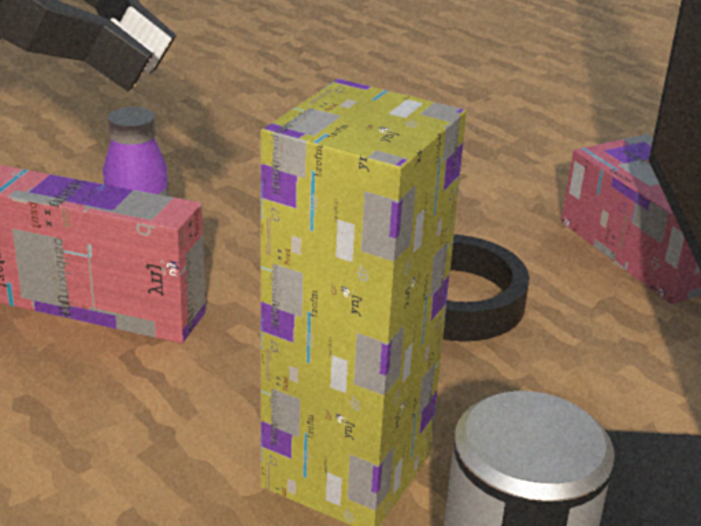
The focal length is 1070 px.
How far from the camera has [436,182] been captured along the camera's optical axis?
19.41 inches

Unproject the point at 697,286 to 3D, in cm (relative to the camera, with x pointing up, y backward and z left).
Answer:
(-1.7, -76.2, -24.6)

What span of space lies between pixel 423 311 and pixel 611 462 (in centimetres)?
12.7

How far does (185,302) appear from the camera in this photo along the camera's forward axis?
685 millimetres

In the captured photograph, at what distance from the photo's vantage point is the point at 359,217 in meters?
0.471

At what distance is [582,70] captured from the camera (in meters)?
1.132

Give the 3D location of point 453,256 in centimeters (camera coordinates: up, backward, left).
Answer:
(0.5, -77.8, -7.5)

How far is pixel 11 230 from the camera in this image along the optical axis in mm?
688

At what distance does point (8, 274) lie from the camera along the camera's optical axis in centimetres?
70.8

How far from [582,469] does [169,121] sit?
0.643 m

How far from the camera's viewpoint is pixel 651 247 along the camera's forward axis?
2.503 ft

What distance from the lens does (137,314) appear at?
2.273ft

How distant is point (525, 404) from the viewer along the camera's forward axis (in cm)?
46.5

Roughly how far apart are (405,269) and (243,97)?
582 millimetres

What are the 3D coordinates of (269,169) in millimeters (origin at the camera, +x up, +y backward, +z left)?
(42, -483, 37)
